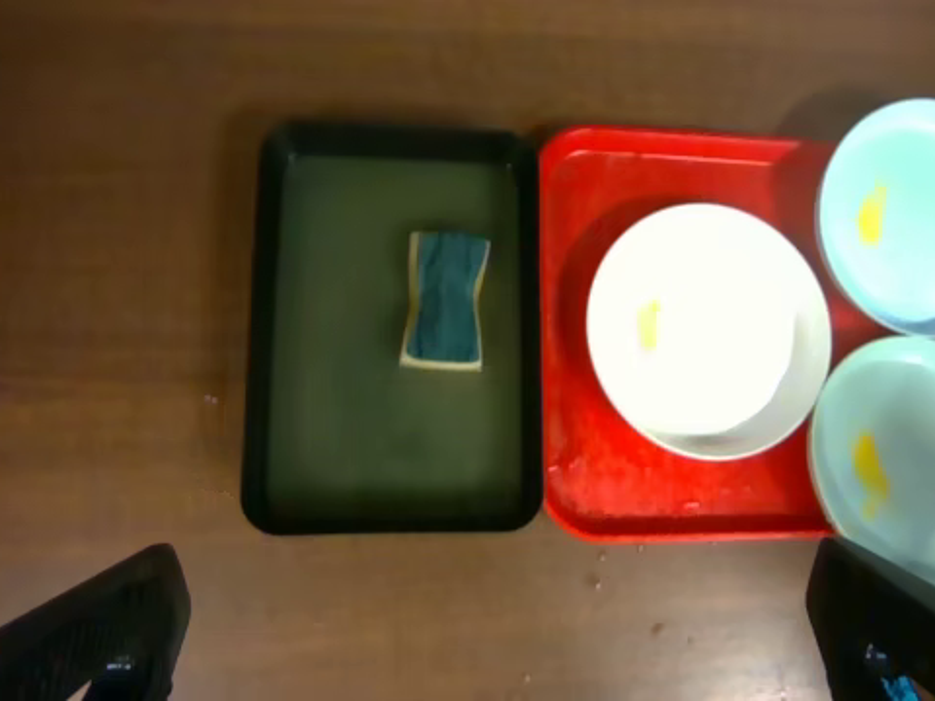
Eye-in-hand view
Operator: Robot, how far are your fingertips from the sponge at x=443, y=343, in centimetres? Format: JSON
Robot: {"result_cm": 33.1}
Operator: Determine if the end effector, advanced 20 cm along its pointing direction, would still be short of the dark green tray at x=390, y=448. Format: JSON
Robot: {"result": true}
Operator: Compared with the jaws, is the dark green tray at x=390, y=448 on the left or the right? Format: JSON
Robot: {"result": "left"}
